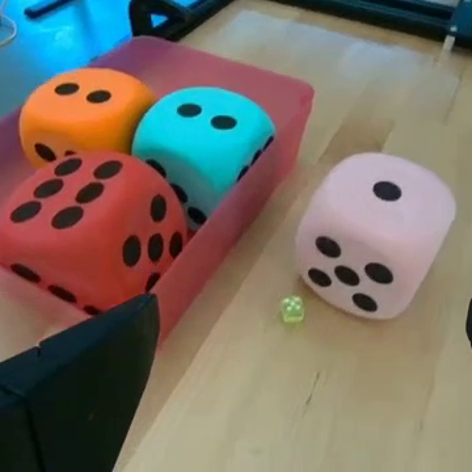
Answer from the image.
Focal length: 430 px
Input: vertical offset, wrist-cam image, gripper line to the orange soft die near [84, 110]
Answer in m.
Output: Up: 0.041m
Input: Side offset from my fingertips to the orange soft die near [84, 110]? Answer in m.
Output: Left: 0.133m
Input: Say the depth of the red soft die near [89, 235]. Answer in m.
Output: About 0.203m
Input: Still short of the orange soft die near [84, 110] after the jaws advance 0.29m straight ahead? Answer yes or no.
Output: No
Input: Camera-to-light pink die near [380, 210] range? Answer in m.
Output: About 0.238m
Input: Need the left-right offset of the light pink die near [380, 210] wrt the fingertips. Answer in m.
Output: Right: 0.052m
